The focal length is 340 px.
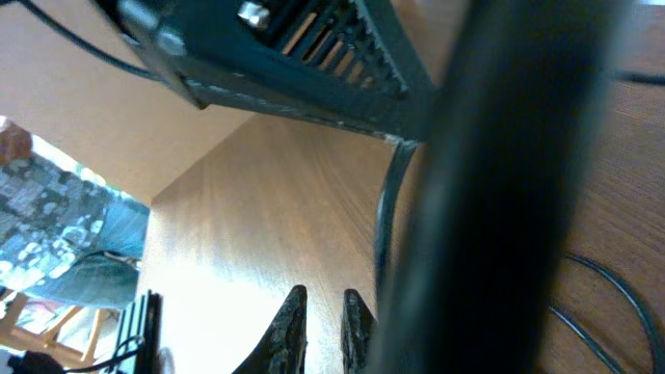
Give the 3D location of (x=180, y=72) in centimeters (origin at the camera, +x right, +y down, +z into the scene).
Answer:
(-4.3, -3.3, 9.6)

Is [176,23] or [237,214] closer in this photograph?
[176,23]

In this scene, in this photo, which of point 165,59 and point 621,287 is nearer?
point 165,59

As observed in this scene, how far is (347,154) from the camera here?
0.501 meters

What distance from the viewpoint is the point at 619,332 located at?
216mm

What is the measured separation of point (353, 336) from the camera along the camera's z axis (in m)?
0.070

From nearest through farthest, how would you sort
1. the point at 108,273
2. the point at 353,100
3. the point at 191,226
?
the point at 353,100
the point at 191,226
the point at 108,273

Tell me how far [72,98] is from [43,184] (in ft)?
1.629

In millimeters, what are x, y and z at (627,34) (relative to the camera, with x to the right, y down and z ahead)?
(324, -164, 364)

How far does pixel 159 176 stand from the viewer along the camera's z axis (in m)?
0.816

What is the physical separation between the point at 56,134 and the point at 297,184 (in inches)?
22.19

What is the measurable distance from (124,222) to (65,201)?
173 mm

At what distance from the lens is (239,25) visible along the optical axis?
0.083 meters

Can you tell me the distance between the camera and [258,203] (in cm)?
55.1

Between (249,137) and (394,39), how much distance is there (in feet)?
2.178

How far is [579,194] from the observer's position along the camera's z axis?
0.283m

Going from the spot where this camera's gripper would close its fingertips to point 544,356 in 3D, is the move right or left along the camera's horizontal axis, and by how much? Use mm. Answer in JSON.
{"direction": "right", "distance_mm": 148}

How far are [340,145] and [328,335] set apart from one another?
0.942 feet

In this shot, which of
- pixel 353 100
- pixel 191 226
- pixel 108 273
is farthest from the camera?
pixel 108 273

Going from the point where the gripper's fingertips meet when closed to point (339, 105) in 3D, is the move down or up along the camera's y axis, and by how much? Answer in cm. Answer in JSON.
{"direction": "up", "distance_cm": 5.8}

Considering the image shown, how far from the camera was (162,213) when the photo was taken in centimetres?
73.6

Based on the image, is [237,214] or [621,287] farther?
[237,214]

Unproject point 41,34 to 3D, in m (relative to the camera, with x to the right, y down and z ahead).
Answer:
(-0.530, -0.277, 0.614)

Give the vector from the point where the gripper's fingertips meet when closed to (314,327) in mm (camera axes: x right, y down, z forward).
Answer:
(-15, 110, 248)

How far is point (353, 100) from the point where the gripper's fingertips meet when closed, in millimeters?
61

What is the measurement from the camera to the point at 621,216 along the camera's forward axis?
257mm

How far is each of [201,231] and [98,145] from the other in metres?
0.359
